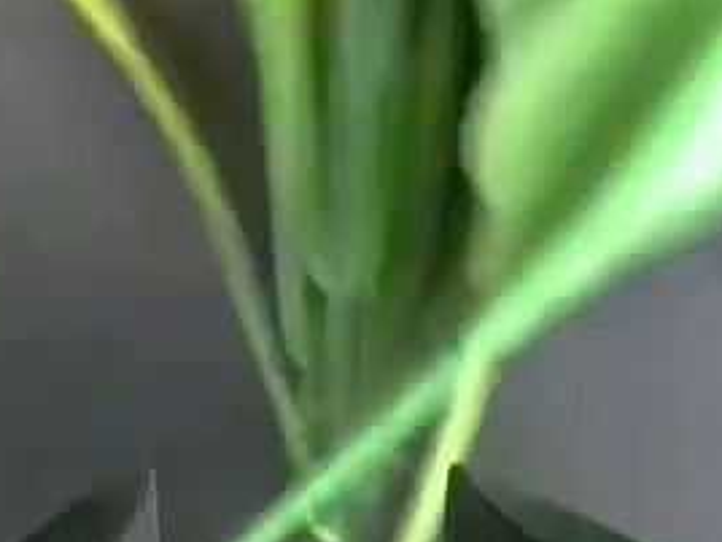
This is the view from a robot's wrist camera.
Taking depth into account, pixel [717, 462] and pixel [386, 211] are 7 cm apart.
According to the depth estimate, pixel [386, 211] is 13 cm from the camera.
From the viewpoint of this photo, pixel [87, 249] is 14 cm away.
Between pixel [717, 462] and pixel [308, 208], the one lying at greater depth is pixel [717, 462].
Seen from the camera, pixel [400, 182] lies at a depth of 13 cm.
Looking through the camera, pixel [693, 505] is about 16 cm away.
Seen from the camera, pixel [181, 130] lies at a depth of 13 cm.
